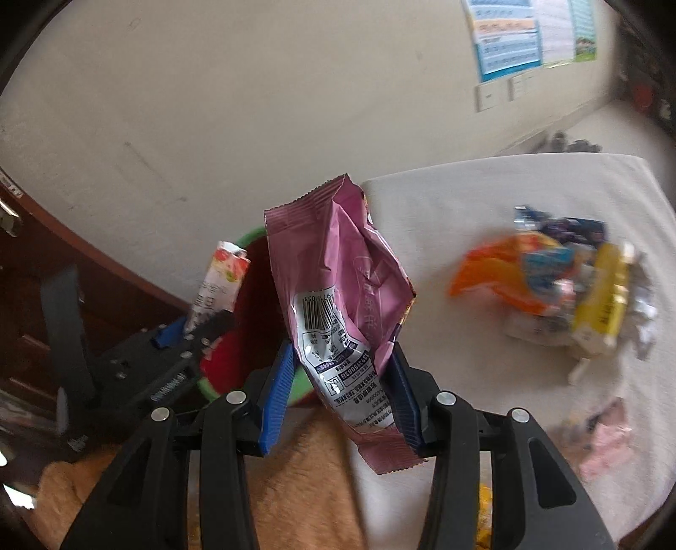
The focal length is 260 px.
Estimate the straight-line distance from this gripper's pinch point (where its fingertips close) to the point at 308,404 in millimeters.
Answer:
172

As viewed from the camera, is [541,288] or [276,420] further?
[541,288]

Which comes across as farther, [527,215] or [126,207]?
[126,207]

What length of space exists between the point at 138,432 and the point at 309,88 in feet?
1.726

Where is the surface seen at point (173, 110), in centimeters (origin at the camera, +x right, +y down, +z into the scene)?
(-28.2, -29.8, 29.9)

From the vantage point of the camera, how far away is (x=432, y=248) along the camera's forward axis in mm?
271

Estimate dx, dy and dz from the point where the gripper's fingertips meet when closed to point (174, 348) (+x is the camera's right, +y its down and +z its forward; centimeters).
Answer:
(-11.1, 0.6, 1.6)

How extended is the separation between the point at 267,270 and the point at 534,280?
0.364m

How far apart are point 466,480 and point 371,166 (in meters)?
0.635

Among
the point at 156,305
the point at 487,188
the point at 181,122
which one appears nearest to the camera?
the point at 487,188

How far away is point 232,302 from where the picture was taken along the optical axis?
21.1 cm

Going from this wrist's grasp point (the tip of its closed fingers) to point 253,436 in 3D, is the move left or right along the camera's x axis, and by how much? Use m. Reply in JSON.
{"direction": "left", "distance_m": 0.027}

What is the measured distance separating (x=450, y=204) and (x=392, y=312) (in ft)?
0.767

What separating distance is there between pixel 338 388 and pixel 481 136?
2.798 ft

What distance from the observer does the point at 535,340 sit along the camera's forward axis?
0.567ft

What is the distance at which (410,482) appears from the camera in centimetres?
17.9

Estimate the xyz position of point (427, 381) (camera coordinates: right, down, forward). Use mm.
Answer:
(33, 35, 88)

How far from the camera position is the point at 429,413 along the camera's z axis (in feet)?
0.241

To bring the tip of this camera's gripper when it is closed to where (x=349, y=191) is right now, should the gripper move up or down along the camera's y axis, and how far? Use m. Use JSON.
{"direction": "up", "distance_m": 0.079}

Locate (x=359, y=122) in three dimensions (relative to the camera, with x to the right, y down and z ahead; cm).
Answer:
(4.4, -34.8, 47.8)

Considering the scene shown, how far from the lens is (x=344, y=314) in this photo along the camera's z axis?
0.114m

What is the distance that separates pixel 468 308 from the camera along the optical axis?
22.9 cm

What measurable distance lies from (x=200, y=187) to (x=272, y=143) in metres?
0.167

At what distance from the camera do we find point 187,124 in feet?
1.091

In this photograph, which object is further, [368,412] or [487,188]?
[487,188]

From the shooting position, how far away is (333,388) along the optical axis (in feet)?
0.354

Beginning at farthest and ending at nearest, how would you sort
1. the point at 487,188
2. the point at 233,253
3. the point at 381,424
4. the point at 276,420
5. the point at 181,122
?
1. the point at 181,122
2. the point at 487,188
3. the point at 233,253
4. the point at 381,424
5. the point at 276,420
